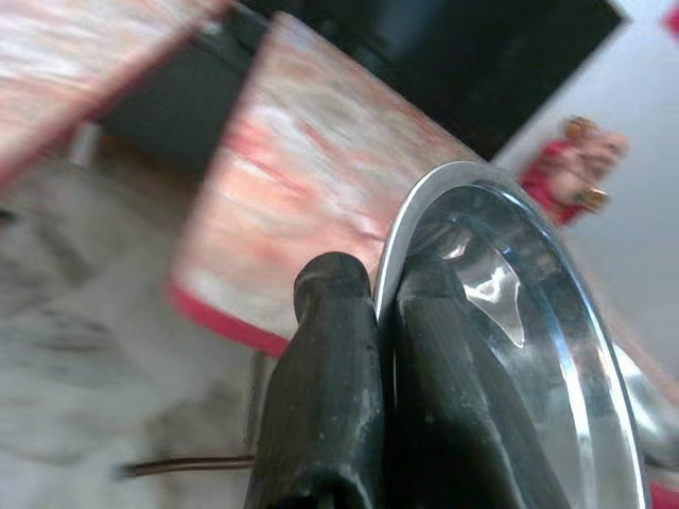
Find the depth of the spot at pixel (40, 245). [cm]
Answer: 96.0 cm.
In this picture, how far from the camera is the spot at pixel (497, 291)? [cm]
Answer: 17.9 cm.
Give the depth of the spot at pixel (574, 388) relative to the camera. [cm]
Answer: 17.7 cm.
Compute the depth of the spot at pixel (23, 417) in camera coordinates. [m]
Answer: 0.781 m.
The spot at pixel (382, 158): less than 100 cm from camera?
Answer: Yes.
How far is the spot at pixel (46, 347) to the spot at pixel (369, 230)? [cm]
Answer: 78.3 cm.
